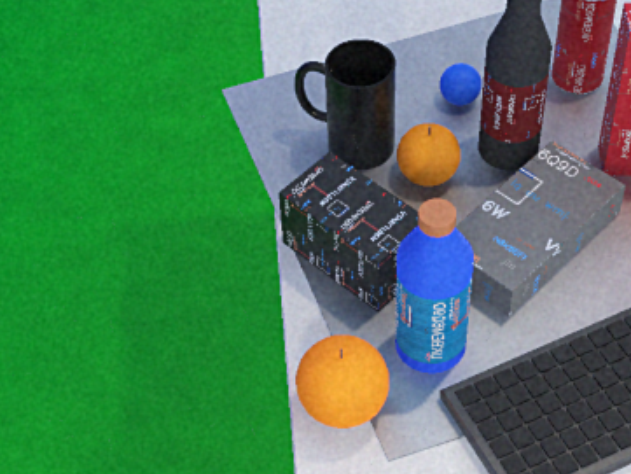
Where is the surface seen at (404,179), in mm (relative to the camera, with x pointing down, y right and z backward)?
(-57, 88, -1397)

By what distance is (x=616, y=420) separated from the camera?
3.925ft

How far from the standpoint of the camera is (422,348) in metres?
1.226

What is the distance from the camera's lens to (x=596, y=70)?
1436 millimetres

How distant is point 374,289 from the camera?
4.173 ft

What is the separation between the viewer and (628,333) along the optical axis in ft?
4.108

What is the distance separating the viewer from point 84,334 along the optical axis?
2.134 metres

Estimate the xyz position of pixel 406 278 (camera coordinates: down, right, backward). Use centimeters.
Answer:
(3.5, 7.5, -116.5)

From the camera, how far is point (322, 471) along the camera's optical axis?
3.926ft

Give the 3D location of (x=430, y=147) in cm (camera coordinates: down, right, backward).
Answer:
(-8.5, 11.0, -134.9)

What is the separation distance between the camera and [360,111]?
1.341 metres

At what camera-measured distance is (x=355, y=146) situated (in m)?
1.380
